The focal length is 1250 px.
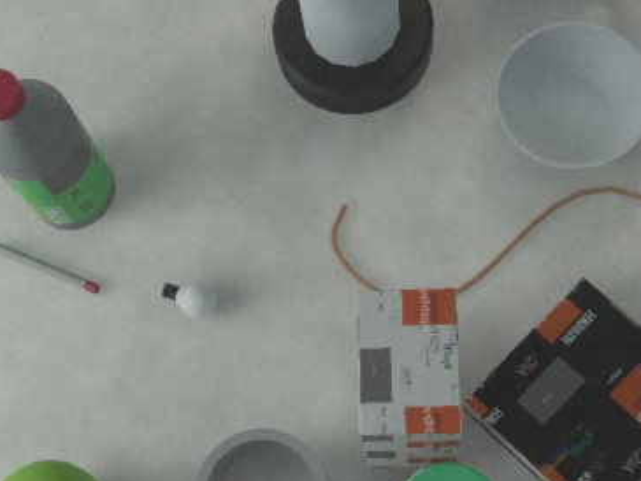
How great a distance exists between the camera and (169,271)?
929 millimetres

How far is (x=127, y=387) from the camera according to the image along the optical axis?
90.4 cm

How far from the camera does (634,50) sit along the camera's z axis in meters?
0.913

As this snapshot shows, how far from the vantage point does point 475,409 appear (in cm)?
84.8

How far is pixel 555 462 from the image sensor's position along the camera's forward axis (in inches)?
32.81

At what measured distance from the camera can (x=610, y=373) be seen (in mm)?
849

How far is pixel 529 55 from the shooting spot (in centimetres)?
93.6
